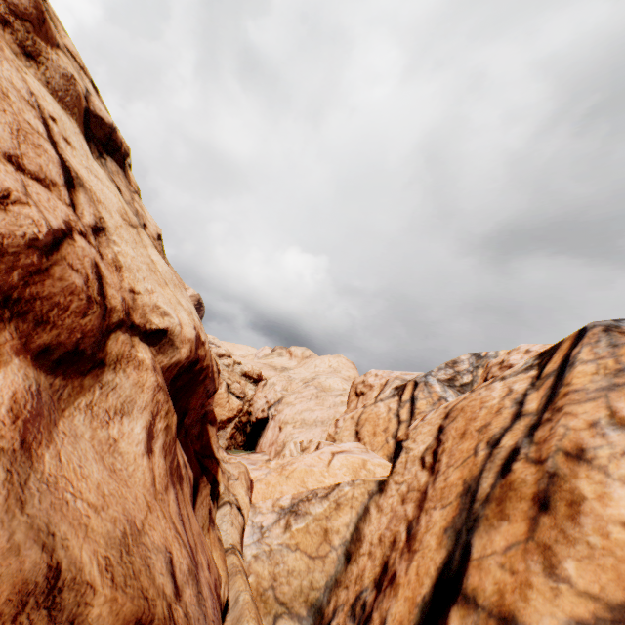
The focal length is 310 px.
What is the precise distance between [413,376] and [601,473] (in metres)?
21.3

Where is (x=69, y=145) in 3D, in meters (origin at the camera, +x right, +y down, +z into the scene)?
(-4.48, -3.07, 5.77)

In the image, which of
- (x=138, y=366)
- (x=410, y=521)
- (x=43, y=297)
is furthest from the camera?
(x=410, y=521)

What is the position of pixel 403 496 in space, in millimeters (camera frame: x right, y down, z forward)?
(3315, 6682, 11344)

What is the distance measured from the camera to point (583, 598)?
14.1 ft

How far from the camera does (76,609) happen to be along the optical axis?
2.32 meters

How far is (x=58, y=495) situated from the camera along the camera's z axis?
2607 millimetres

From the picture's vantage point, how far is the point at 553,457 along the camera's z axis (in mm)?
6273

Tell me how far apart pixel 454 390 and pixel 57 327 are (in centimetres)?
2239

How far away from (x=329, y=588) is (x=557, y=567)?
31.2 feet

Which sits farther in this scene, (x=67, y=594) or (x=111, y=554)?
(x=111, y=554)

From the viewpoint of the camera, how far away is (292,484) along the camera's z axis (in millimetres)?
19016

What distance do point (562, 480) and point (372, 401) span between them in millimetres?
19972

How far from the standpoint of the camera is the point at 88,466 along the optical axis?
325cm

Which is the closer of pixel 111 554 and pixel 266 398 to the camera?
pixel 111 554

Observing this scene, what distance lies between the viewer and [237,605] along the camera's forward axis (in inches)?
370

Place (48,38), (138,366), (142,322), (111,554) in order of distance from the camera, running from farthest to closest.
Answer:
(48,38), (142,322), (138,366), (111,554)

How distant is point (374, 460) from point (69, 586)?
20.1 m

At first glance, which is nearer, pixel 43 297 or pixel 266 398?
pixel 43 297

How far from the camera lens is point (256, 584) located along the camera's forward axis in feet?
39.0

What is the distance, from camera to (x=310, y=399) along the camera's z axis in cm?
3256

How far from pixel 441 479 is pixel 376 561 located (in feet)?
11.4

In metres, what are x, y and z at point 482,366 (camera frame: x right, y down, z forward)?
(11.85, 3.77, 21.73)
